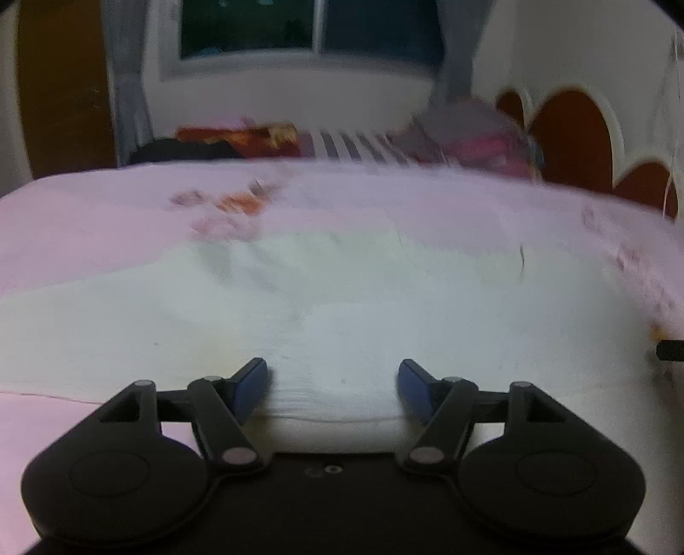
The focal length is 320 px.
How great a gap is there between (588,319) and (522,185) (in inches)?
13.54

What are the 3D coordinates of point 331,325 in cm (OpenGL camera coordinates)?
(-0.3, -2.1, -21.0)

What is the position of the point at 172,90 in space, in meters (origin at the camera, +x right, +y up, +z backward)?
(-0.930, 1.151, -1.373)

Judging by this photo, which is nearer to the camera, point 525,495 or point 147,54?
point 525,495

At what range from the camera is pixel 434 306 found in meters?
0.233

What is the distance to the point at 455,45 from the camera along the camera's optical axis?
1.337 metres

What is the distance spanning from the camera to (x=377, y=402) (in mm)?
169

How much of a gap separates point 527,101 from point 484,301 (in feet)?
5.855

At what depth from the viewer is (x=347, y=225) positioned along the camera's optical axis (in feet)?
1.017

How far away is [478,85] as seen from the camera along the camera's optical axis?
4.996ft

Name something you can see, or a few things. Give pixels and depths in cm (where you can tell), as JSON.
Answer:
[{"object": "window", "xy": [307, 25]}, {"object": "red-orange blanket", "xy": [239, 137], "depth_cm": 118.4}, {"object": "pale white-green garment", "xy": [342, 307], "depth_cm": 22.3}, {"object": "pink floral bedsheet", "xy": [85, 230], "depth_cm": 27.0}]

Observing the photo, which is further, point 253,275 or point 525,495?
point 253,275

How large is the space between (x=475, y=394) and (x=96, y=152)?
7.225 feet

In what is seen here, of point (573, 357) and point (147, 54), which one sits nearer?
point (573, 357)

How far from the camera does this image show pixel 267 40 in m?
1.341

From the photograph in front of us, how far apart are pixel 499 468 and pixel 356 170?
1.427ft

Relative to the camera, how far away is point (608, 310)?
247mm

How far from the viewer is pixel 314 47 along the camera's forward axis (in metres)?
1.406
